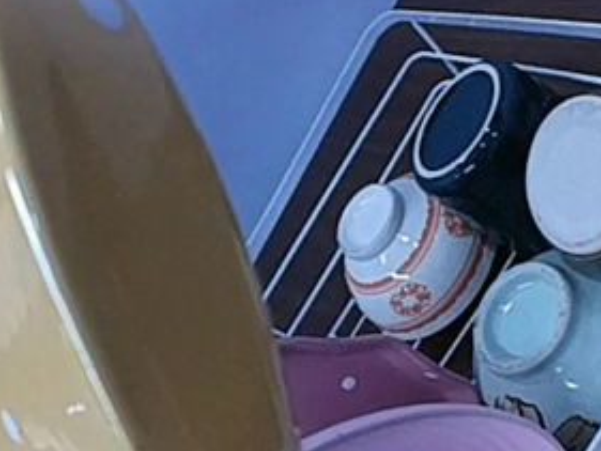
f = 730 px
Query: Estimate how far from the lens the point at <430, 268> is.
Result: 415 millimetres
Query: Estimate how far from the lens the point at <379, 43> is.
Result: 706 millimetres
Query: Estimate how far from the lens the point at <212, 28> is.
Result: 699 millimetres
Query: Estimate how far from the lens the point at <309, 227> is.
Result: 659 millimetres
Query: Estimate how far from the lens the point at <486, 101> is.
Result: 350 millimetres
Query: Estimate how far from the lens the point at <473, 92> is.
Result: 367 millimetres
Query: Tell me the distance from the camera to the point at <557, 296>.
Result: 298 millimetres
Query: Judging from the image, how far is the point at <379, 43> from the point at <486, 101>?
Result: 376 millimetres
